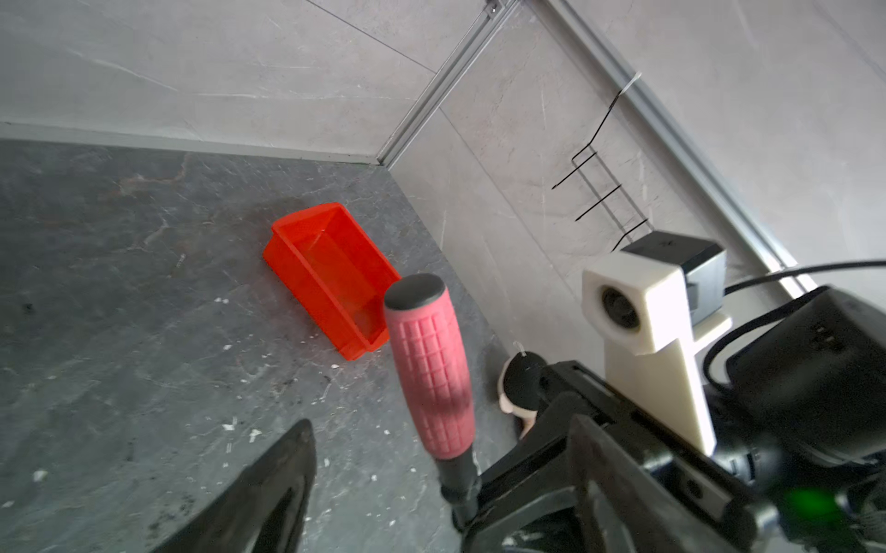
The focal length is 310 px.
- Whether the bin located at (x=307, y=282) is to the gripper's right.
[a] No [b] Yes
- [a] No
- How far forward along the approach axis does the bin sit relative to the gripper's fingertips?
[a] 47.7 cm [b] 28.0 cm
- [b] 28.0 cm
